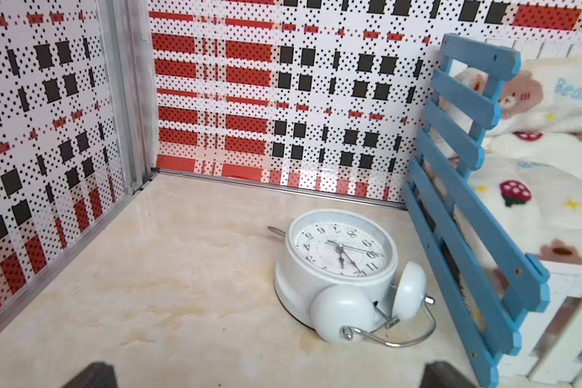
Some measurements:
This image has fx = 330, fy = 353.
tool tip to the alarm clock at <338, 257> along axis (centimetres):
18
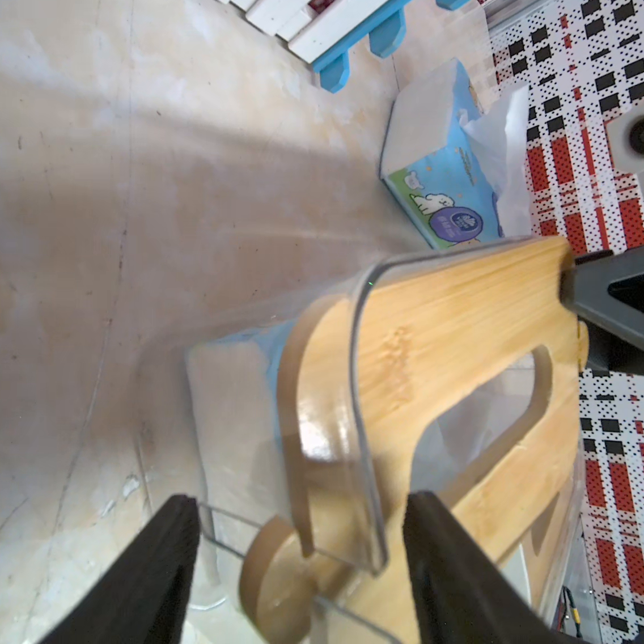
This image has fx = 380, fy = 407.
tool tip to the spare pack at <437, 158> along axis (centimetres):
21
